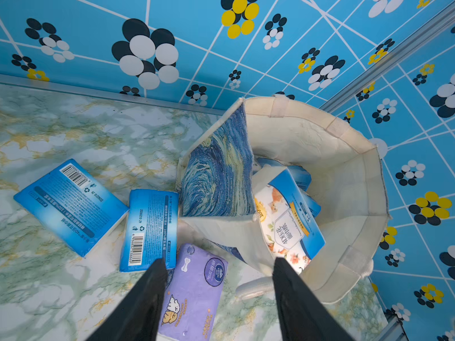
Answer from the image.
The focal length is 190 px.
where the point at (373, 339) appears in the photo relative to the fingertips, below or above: below
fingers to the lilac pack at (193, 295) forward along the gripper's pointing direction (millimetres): 141
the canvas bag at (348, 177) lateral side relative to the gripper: right
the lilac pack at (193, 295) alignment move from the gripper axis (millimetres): 40 left, then 268 down
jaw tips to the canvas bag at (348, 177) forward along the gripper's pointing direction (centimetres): 28.2
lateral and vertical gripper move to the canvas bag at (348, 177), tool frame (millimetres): 279 right, then 125 down
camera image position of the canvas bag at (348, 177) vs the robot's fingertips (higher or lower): higher
